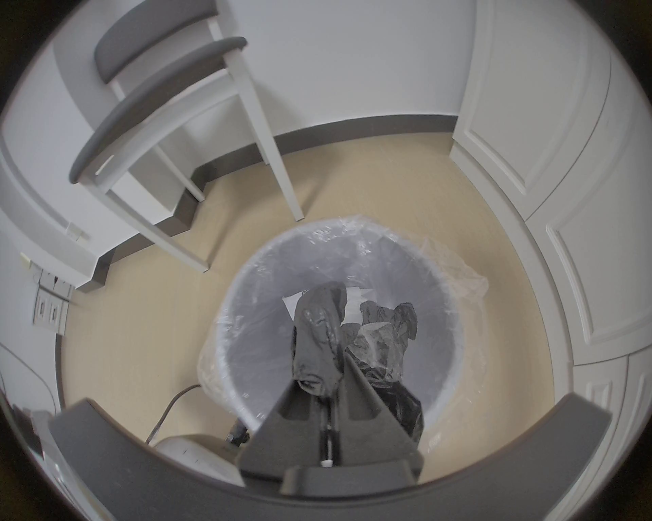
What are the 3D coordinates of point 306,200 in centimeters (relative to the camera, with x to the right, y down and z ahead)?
(-6.2, -19.1, 53.6)

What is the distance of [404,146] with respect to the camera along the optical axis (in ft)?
1.984

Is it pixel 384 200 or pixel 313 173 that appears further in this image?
pixel 313 173

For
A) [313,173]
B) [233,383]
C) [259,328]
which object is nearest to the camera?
[233,383]

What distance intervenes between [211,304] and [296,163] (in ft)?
1.922

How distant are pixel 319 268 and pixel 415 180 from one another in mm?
510

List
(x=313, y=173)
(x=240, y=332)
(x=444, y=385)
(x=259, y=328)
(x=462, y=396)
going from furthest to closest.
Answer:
(x=313, y=173) > (x=462, y=396) > (x=259, y=328) > (x=240, y=332) > (x=444, y=385)

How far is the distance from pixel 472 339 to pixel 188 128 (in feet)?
3.643

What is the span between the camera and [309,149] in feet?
2.205

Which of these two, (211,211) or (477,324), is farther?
(211,211)

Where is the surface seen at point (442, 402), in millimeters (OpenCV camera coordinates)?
(90, 108, 96)

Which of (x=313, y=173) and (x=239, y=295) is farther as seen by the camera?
(x=313, y=173)

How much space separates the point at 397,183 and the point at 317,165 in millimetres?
300

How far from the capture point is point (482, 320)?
1.024ft

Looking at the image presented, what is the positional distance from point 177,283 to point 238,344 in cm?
51.7

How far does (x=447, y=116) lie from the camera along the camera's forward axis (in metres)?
0.561

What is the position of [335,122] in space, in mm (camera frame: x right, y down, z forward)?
(38, -555, 589)

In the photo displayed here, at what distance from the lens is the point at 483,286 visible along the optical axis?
0.343 metres

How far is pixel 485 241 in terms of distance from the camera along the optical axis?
1.277ft

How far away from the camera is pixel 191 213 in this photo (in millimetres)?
595

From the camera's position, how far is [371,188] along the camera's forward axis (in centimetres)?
52.1

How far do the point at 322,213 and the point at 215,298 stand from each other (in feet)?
1.281

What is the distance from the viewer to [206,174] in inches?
25.92
